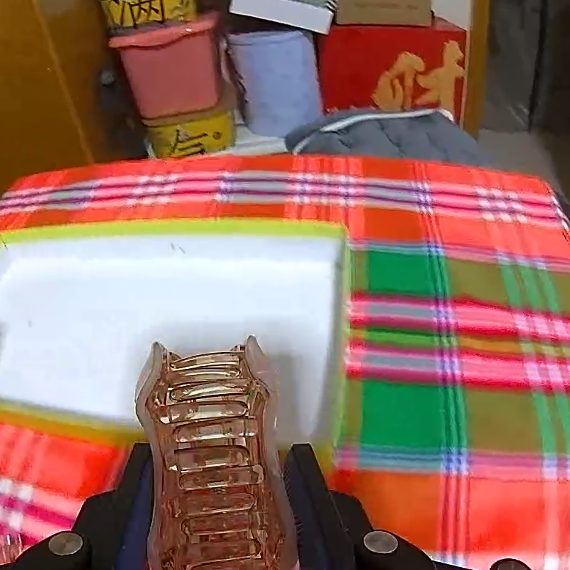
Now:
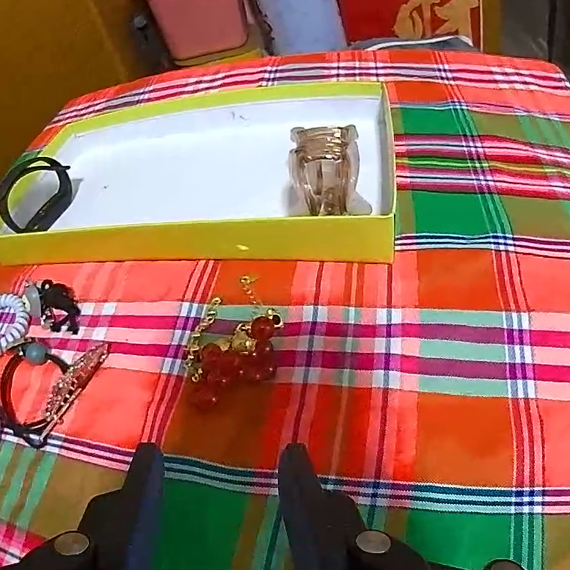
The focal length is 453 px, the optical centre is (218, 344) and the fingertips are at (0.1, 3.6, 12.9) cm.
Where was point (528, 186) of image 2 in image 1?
[498, 373]
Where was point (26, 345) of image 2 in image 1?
out of view
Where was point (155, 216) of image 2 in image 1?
[78, 378]
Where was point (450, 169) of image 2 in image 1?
[412, 348]
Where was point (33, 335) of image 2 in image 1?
out of view
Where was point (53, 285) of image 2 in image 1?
out of view
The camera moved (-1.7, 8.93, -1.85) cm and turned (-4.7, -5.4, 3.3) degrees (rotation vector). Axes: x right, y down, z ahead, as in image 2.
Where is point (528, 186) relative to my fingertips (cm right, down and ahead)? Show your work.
Match in image 1: (498, 373)
Lens distortion: too large to triangulate
Depth ≈ 22.3 cm
Right of the camera ≈ 19.6 cm
Down from the camera ≈ -10.0 cm
From the fingertips = (right, down, depth) - fingertips = (19.6, -10.0, 22.3) - (0.1, 3.6, 12.9) = (19.5, -13.6, 9.4) cm
Would the fingertips close on that exact spot? no
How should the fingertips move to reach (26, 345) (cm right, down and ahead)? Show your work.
Match in image 1: out of view, so can't triangulate
Depth ≈ 24.4 cm
Right of the camera ≈ -11.0 cm
Down from the camera ≈ 0.0 cm
From the fingertips = (right, down, depth) - fingertips = (-11.0, 0.0, 24.4) - (0.1, 3.6, 12.9) = (-11.1, -3.6, 11.5) cm
Would the fingertips close on that exact spot? no
